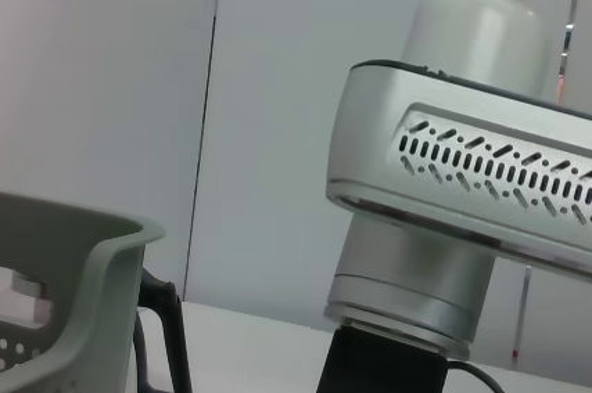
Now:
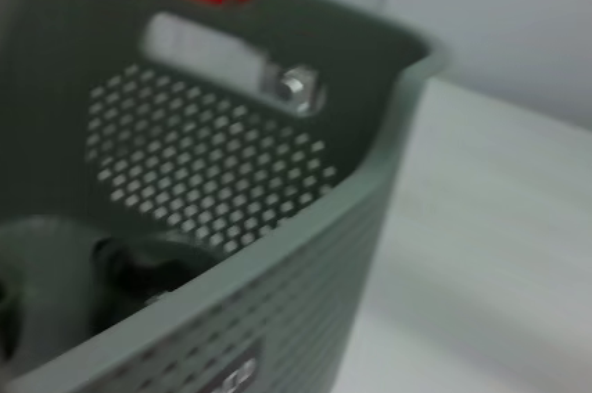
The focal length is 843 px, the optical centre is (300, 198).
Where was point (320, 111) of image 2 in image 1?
[50, 319]
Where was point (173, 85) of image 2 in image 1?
out of view
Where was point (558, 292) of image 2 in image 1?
out of view
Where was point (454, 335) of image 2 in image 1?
out of view
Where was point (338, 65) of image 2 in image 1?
[66, 269]
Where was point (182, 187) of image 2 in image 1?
out of view
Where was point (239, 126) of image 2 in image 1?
out of view
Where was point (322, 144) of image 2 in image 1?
hidden
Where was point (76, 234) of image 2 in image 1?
out of view
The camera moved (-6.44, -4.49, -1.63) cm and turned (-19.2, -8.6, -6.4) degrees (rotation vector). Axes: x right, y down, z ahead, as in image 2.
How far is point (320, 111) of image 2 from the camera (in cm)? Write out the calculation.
Match in image 1: (50, 319)
Lens distortion: small
Corrected for the turn = (50, 319) rotated by (19.2, 8.6, 6.4) degrees = (185, 13)
Disparity in x = 185 - 320 = -135 px
Pixels from centre = 185 - 300 = -115 px
Depth = (focal length * move right - pixels from centre * move ahead) / disparity = (843 * (-6.44) - (-115) * (-1.63)) / (-135) = (-5428.92 - 187.45) / (-135) = -5616.37 / (-135) = 41.6 cm
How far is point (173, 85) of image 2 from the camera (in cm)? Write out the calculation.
Match in image 1: out of view, so can't triangulate
Estimated depth ~ 46.6 cm
